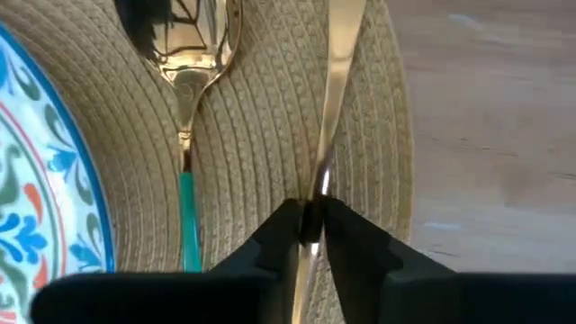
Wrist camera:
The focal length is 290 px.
Operator: Distance of the gold spoon at <192, 81> from the lens?
Robot: 9.5 cm
Operator: how far between the gold knife at <345, 54> and the gold spoon at <192, 81>
Robot: 4.9 cm
Operator: Tell me the distance from the viewpoint to the gold knife at <345, 54>.
Robot: 9.0 cm
Operator: From where this photo was taken, how far away is the point at <328, 219>?
Robot: 9.3 cm
Operator: Find the depth of the point at <165, 216>.
Robot: 10.5 cm
Operator: How far does the point at <328, 219> sit from the point at <207, 138>?
Robot: 4.8 cm
Operator: What's the spatial distance between the point at <94, 188> and the point at <165, 216>?
Robot: 2.4 cm
